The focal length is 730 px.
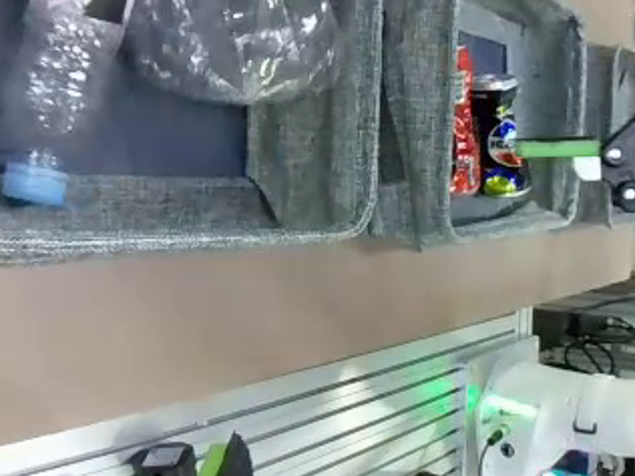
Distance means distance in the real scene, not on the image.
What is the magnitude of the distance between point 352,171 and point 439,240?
11.3cm

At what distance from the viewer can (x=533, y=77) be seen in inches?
29.17

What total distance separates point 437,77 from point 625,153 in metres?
0.223

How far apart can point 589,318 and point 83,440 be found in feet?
6.377

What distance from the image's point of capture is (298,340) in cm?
52.6

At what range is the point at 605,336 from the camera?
2.128 meters

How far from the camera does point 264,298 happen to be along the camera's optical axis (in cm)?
49.9

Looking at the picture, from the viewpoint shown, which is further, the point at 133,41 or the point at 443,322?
the point at 443,322

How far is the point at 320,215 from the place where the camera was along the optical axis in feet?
1.525

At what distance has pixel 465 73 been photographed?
58.6cm

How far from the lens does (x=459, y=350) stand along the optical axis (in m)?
0.988

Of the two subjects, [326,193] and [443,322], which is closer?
[326,193]

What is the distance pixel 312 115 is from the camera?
1.550ft

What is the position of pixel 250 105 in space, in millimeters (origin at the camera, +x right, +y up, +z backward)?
(-45, 86, -467)

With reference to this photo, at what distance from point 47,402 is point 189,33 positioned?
0.701 feet

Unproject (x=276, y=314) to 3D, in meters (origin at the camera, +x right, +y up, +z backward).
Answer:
(-0.029, -0.053, -0.508)

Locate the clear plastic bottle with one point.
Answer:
(67, 41)

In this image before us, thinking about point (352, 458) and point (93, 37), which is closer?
point (93, 37)
